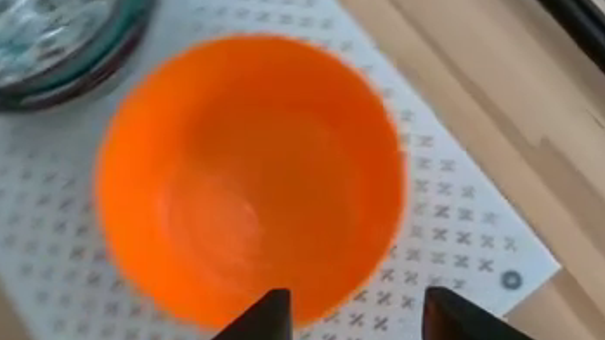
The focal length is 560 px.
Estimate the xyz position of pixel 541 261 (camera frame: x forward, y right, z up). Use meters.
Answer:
(0.260, 0.113, -0.043)

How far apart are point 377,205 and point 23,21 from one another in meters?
0.190

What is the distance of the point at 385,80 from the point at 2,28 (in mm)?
186

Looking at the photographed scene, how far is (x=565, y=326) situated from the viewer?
378mm

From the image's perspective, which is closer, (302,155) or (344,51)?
(302,155)

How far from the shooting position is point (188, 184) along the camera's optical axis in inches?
9.61

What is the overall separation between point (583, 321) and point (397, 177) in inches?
9.71

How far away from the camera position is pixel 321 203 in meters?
0.250

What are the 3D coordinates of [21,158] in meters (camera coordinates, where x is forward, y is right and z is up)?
(0.281, -0.139, 0.005)

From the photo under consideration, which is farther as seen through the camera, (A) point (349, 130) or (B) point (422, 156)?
(B) point (422, 156)

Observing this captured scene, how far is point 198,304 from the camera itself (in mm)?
218

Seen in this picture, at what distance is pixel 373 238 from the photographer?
229mm

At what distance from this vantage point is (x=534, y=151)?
0.417 metres

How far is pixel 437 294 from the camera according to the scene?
10.2 cm

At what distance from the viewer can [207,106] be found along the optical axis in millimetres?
238

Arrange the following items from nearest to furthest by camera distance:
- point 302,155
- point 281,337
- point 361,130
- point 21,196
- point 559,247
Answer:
point 281,337
point 361,130
point 302,155
point 21,196
point 559,247

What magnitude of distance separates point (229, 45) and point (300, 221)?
80 millimetres

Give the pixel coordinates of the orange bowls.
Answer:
(248, 186)
